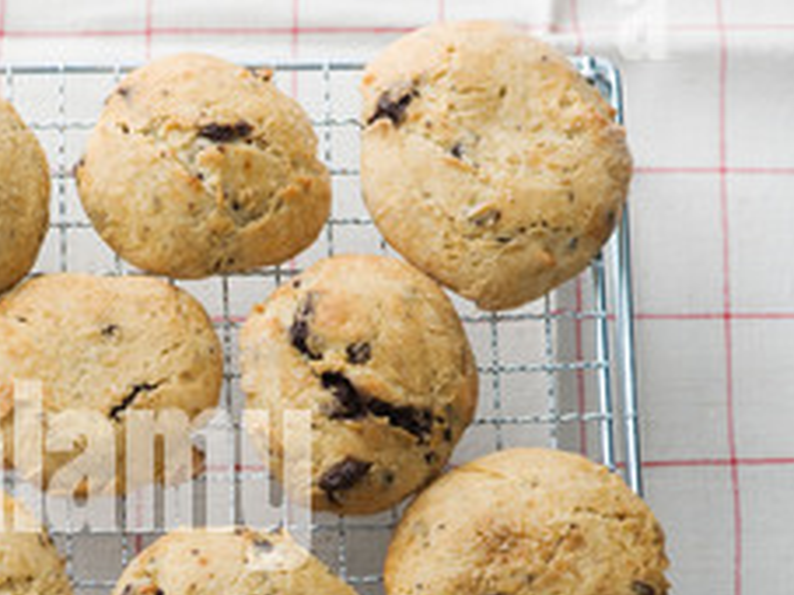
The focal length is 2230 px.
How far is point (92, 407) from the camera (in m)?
0.535
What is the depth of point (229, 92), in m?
0.545
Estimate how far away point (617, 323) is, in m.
0.591
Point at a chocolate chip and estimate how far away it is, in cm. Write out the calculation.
Pixel: (376, 407)
Edge pixels: (323, 383), (431, 428)
Apparent size = √((431 - 323)² + (428 - 383)²) = 117 px
Real size ≈ 2.8 cm
Distance from the camera = focal length · real size / apparent size = 2230 · 2.8 / 117 = 53.4 cm
